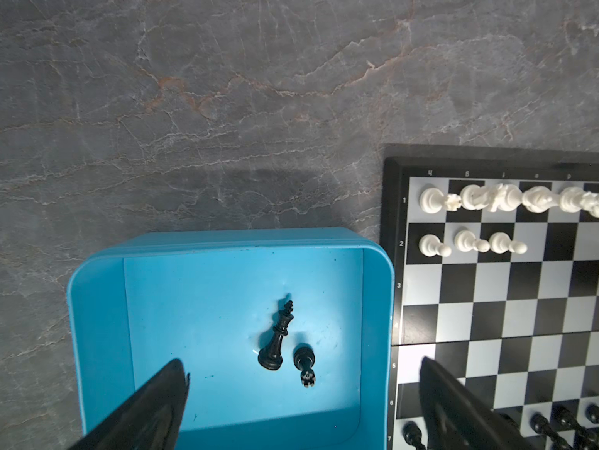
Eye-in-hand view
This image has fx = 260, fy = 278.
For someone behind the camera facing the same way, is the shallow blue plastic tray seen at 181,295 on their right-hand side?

no

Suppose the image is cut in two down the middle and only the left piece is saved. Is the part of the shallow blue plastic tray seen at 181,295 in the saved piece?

yes

